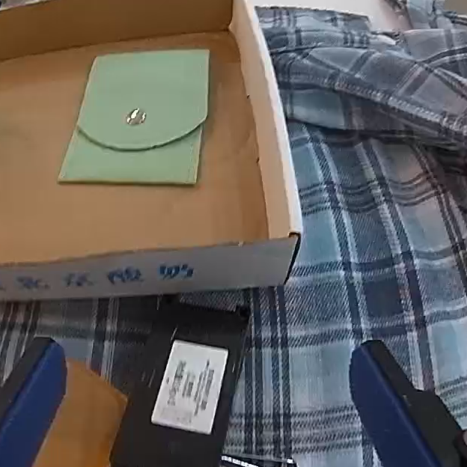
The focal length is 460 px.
Image-space vertical direction of the white label relative to the box near [281, 141]: up or down?
Answer: down
Quick one: is the green snap pouch farther from the lens than the white label, or closer?
Answer: farther
What should the robot do to move the blue plaid shirt near [428, 247] to where the green snap pouch near [139, 120] is? Give the distances along the camera's left/right, up/down and forward/back. (Unit: centimetres) Positive means right and down and forward.
Answer: (-13.7, -6.5, 4.0)
is the white label more than 0.83 cm across
Return a boolean.
Answer: True
Against the box near [281, 141], is the green snap pouch positioned right or left in this shot?
Answer: left
In the wrist camera image, does the white label need to be moved right or left to be at the box near [281, 141]?
Answer: right
